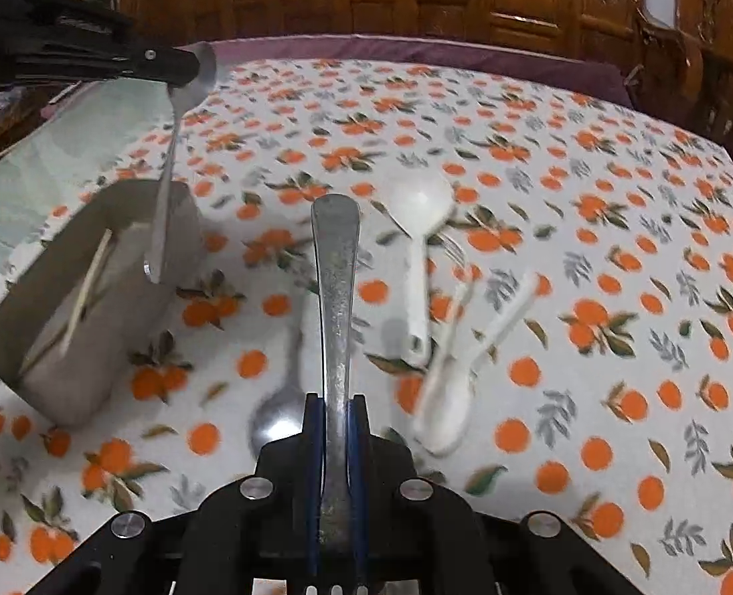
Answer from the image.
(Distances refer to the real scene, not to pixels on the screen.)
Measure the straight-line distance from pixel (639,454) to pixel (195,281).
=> around 33.5 cm
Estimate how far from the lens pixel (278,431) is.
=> around 22.3 cm
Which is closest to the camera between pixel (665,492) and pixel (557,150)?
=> pixel (665,492)
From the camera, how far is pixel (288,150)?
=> around 42.2 cm
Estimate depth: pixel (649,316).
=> around 25.3 cm
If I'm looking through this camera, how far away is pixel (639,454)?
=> around 19.3 cm
